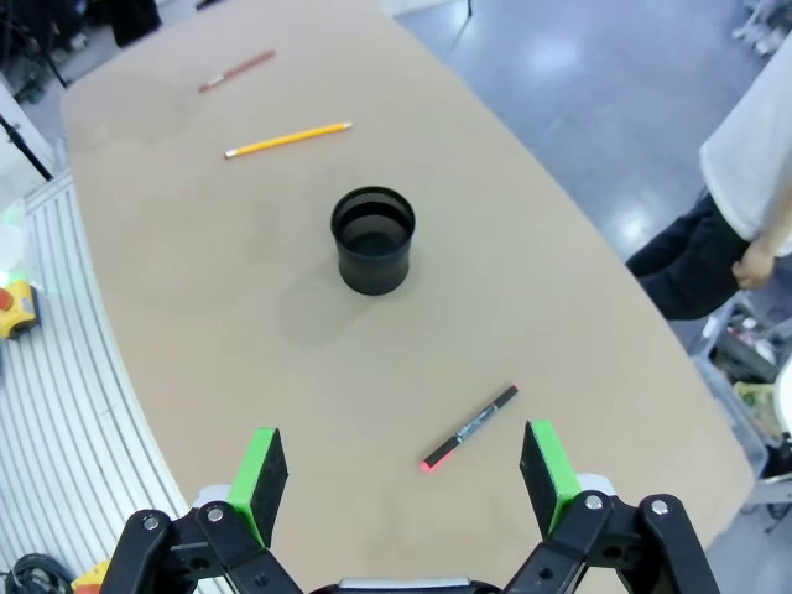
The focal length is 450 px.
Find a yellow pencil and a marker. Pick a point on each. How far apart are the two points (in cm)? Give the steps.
Yellow pencil: at (295, 136), depth: about 57.7 cm
Marker: at (430, 463), depth: about 44.1 cm
Gap across the image: about 43.2 cm
Depth gap = 57.7 - 44.1 = 13.6 cm
Total distance = sqrt(gap across the image^2 + depth gap^2) = sqrt(43.2^2 + 13.6^2) = 45.3 cm
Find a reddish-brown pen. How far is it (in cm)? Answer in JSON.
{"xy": [267, 55], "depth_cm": 64.2}
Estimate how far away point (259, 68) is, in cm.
63.2
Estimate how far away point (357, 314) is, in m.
0.501
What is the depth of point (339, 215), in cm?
44.7
